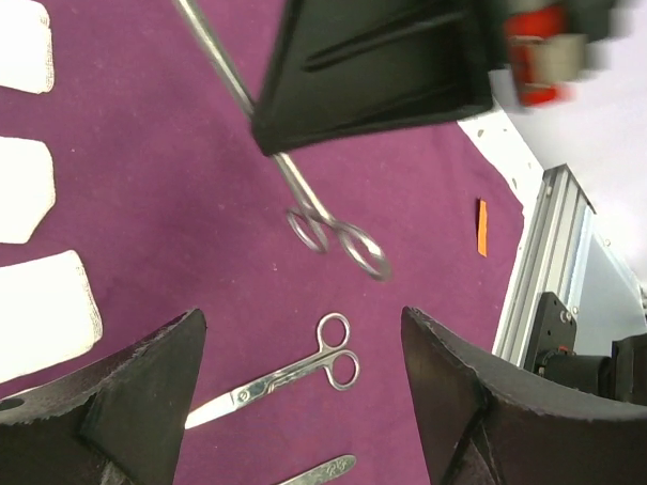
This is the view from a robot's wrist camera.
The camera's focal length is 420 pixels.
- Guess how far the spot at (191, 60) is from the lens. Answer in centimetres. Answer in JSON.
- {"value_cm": 25.9}
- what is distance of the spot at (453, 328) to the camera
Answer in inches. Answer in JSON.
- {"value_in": 14.4}
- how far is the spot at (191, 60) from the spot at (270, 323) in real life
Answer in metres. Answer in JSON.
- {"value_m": 0.171}
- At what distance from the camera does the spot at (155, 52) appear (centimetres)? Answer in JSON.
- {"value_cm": 24.6}
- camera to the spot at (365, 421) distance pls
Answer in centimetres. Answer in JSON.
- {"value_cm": 29.1}
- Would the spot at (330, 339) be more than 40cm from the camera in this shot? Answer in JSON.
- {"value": false}
